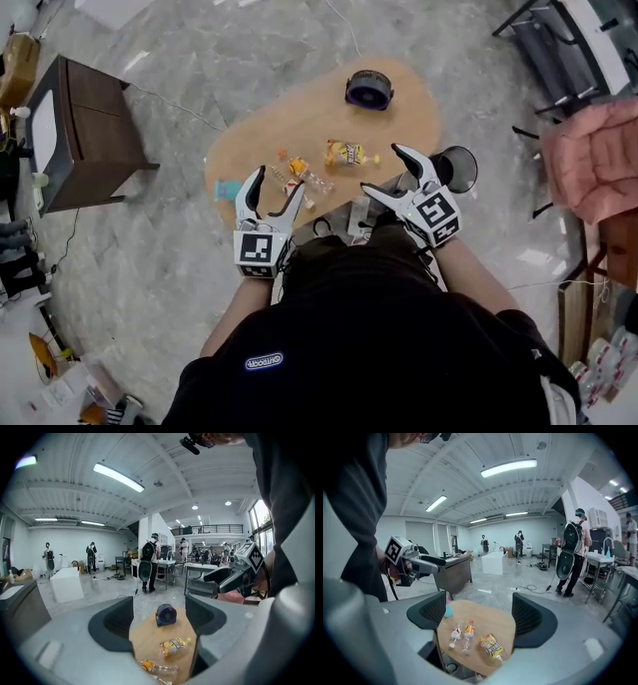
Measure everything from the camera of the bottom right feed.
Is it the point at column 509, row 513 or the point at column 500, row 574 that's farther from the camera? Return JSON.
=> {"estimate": "point at column 509, row 513"}
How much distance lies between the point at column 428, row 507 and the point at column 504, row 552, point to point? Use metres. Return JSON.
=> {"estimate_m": 3.27}
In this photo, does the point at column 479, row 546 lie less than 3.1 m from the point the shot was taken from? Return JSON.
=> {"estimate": false}
